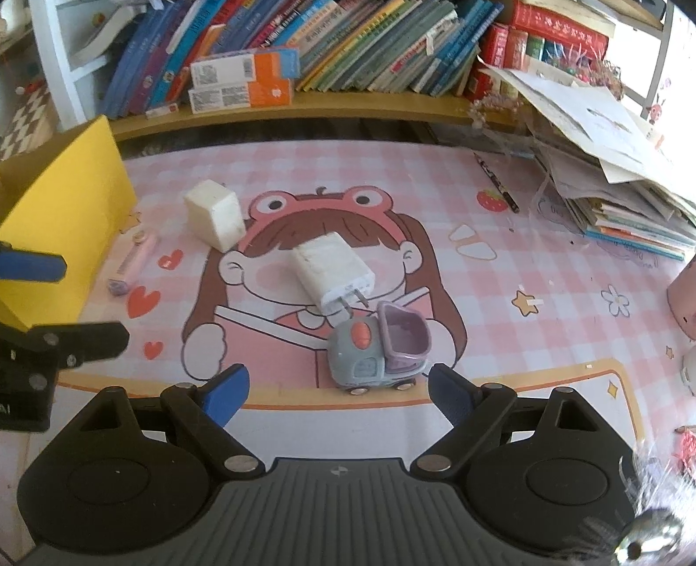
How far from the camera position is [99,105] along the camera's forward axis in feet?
1.241

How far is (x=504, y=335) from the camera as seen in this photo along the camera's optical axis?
8.83 inches

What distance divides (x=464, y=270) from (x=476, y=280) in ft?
0.045

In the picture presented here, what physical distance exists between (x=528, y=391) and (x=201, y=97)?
0.492 meters

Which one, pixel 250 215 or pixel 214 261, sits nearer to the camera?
pixel 214 261

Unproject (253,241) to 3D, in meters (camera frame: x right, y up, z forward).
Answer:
(-0.082, 0.036, 0.276)

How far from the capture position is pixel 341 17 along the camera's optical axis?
1.116ft

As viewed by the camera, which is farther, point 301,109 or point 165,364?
point 301,109

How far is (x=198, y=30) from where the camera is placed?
0.324m

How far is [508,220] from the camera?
30.9 cm

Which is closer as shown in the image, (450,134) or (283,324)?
(283,324)

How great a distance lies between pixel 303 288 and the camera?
0.805ft

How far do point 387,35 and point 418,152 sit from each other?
0.183 meters

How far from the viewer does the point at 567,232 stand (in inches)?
12.01

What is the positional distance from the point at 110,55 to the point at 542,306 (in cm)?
69.6

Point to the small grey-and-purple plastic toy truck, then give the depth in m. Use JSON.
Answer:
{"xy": [377, 352], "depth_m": 0.172}

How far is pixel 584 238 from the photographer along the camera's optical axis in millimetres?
301

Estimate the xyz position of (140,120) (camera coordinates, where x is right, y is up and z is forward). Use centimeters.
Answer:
(-32.1, 25.7, 39.0)
